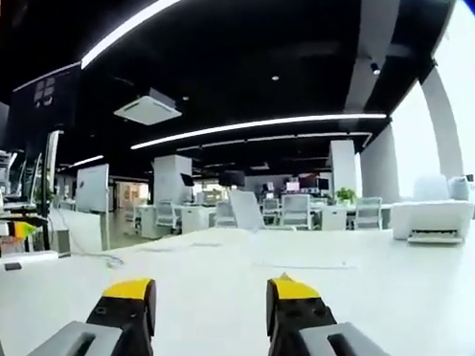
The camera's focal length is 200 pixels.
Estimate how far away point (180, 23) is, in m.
1.648
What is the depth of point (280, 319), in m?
0.060
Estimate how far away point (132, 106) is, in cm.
306.8
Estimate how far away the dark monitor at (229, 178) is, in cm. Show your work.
True size ≈ 60.1 cm
Edge pixels: (218, 178), (244, 178)
Apparent size = 244 - 218 = 26 px
Depth = focal length * true size / apparent size = 200 * 60.1 / 26 = 462.3 cm
